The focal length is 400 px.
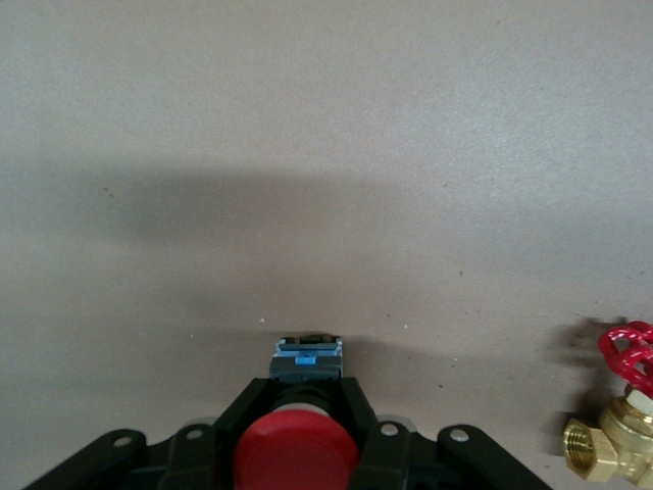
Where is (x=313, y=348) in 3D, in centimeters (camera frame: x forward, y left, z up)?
(17.6, 0.7, -4.4)

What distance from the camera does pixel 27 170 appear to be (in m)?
0.176

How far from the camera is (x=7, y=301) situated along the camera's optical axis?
0.189 meters

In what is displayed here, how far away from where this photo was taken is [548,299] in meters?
0.184

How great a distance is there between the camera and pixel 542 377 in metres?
0.192

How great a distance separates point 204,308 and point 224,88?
100 mm

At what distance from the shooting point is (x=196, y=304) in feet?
0.616

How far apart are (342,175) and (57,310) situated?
0.152 metres

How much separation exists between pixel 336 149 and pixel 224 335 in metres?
0.102

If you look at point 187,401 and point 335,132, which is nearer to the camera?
point 335,132

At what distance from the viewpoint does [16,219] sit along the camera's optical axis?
0.593 feet

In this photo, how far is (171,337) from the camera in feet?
0.627

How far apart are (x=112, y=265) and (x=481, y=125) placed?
17.8cm

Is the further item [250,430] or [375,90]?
[375,90]

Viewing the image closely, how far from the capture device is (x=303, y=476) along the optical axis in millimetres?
117

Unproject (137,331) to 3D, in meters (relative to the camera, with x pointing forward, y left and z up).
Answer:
(0.191, 0.093, -0.040)
